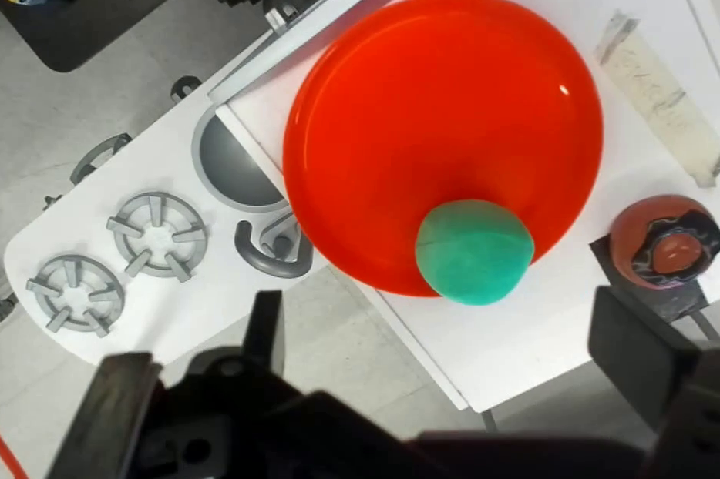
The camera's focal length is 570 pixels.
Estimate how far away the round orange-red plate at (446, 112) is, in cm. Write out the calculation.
Physical span ≈ 18.3 cm
Opposite edges: (288, 194), (594, 86)
Apparent span = √((594 − 288)² + (194 − 86)²) = 324 px
Distance = focal length × physical span ÷ apparent span = 570 × 18.3 ÷ 324 = 32.2 cm
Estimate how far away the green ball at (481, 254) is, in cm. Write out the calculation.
Physical span ≈ 6.5 cm
Opposite edges: (418, 231), (525, 271)
Apparent span = √((525 − 418)² + (271 − 231)²) = 114 px
Distance = focal length × physical span ÷ apparent span = 570 × 6.5 ÷ 114 = 32.5 cm
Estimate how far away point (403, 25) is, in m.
0.308
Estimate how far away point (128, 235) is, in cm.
80.2
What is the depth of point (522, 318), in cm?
40.1
